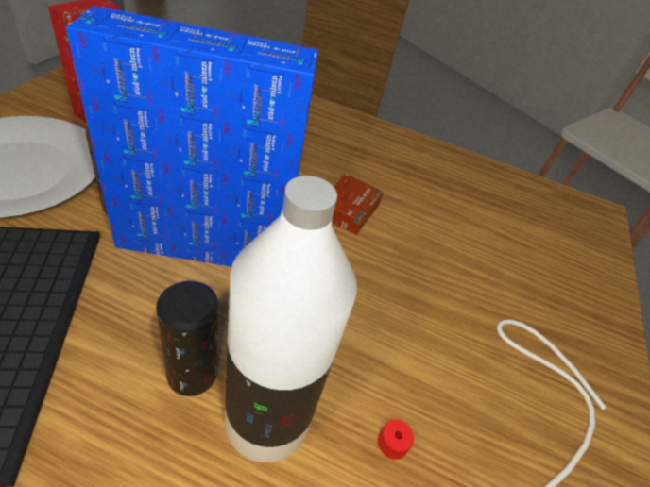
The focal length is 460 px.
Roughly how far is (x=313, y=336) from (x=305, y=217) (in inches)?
3.31

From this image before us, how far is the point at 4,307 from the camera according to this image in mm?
502

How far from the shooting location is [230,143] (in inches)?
18.57

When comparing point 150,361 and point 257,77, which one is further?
point 150,361

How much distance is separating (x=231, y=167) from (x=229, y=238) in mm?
111

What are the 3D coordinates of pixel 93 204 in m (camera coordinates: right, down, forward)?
(-0.327, -0.056, 0.648)

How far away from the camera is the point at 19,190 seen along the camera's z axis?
0.637 m

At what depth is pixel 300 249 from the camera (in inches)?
10.71

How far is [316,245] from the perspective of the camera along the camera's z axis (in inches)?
10.78

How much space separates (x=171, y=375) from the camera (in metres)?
0.459

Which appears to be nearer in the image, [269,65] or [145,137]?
[269,65]

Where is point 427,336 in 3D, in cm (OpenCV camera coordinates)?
(13.0, 11.8, 59.1)

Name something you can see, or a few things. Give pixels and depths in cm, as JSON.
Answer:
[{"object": "can", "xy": [189, 336], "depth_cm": 40.1}, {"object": "plate", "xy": [14, 166], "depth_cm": 66.7}, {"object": "bottle", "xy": [285, 323], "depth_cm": 28.7}, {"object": "keyboard", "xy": [7, 345], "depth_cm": 47.5}]

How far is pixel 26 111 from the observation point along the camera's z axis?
0.765 m

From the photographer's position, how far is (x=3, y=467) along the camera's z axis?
1.325 ft

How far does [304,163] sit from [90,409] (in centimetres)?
49.2

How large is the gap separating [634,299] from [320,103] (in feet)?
2.143

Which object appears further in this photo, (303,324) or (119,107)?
(119,107)
